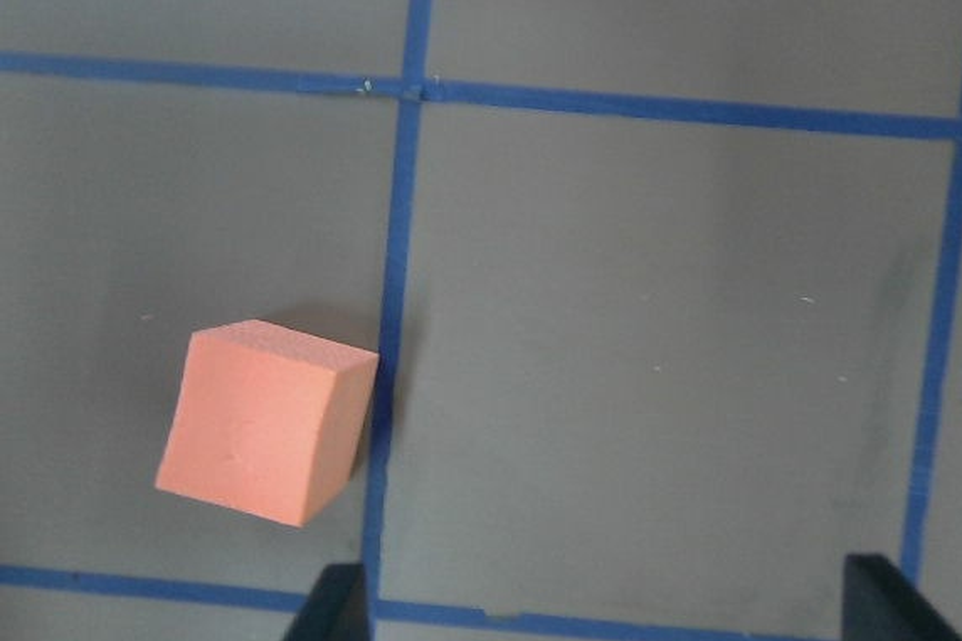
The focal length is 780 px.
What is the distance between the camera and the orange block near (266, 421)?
29cm.

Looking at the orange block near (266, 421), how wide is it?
8cm.

